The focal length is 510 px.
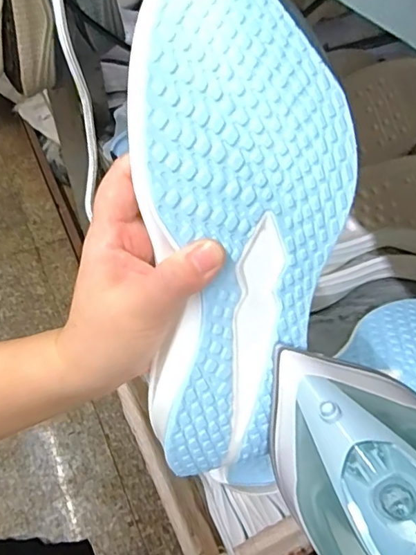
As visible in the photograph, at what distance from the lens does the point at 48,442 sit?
4.527ft

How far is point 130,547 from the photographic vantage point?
1.215 metres

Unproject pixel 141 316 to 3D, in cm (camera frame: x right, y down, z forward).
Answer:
(-3.2, 1.9, 24.0)

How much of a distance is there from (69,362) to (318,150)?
0.166m

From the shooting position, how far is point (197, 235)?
234mm

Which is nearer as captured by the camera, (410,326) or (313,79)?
(313,79)

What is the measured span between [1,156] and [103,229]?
7.204 ft

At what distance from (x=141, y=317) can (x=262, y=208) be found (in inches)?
3.05

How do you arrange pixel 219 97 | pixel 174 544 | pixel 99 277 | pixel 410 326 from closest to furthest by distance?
pixel 219 97
pixel 99 277
pixel 410 326
pixel 174 544

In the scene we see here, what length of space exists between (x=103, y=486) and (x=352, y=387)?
3.918 feet

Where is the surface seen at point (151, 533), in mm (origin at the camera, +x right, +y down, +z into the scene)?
(-140, 628, 1228)

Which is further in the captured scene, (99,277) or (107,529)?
(107,529)

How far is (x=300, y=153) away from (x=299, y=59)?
0.042 metres

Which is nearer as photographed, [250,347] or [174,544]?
[250,347]

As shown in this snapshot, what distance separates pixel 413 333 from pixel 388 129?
0.854 feet

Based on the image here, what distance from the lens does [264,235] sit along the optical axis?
250 millimetres

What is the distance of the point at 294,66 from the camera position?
239 millimetres

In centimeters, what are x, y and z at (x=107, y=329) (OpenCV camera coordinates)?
(-5.0, 2.6, 25.0)

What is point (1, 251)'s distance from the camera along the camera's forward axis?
1.893 m

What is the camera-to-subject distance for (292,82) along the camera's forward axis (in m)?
0.238

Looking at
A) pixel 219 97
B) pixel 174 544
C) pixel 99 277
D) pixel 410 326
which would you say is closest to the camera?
pixel 219 97

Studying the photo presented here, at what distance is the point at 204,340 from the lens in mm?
254

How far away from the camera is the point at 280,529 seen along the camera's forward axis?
0.776 m
